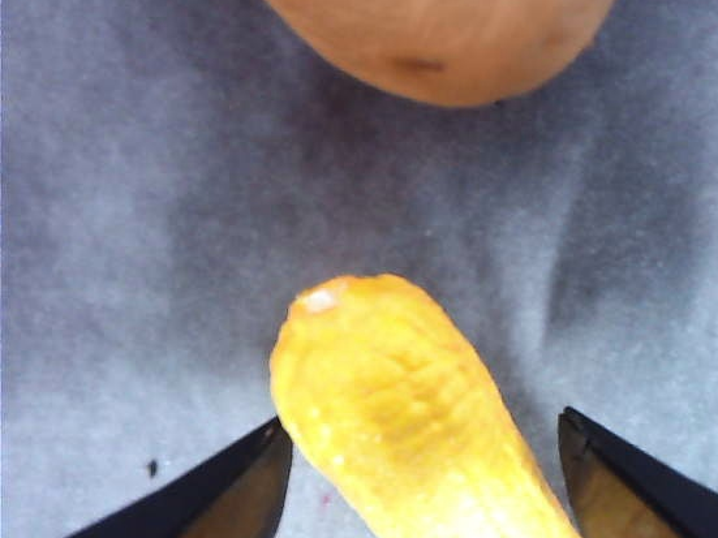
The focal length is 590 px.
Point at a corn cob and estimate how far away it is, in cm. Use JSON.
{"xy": [417, 439], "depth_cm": 11.6}
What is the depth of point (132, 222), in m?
0.13
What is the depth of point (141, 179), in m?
0.13
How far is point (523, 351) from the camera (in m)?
0.16
